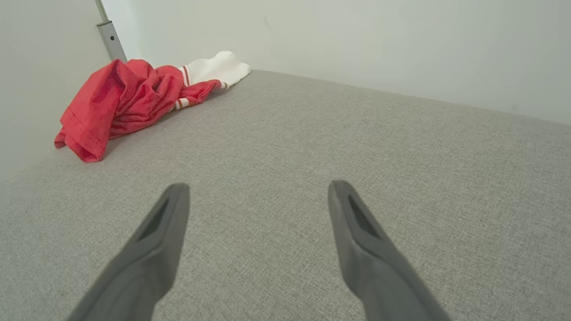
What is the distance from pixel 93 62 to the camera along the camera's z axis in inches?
39.97

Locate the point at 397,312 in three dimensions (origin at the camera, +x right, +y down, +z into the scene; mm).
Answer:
(23, 32, 71)

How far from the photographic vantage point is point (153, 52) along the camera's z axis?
3.595ft

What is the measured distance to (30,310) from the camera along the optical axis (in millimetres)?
239

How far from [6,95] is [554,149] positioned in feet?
3.655

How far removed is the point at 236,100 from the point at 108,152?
0.551 feet

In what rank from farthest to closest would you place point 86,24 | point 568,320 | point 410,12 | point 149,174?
point 86,24, point 410,12, point 149,174, point 568,320

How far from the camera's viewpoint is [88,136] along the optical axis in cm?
37.6

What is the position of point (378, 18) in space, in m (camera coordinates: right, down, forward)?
(0.151, -0.233, 0.587)

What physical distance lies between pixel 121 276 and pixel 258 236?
174 mm

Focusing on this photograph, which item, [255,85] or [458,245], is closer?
[458,245]

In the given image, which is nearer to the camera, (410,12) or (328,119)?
(328,119)

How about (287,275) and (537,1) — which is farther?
(537,1)

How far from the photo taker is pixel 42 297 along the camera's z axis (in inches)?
9.65

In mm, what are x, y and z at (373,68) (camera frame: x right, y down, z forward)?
(154, -163, 633)

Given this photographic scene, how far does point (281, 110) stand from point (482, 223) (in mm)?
245

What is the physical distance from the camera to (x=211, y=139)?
1.210 feet

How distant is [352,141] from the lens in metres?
0.325

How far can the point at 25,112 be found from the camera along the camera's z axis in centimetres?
90.2

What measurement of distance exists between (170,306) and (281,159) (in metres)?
0.155

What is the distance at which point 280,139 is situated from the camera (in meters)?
0.345

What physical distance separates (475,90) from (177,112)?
437mm

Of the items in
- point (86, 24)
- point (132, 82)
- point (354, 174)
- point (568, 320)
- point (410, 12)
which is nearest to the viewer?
point (568, 320)
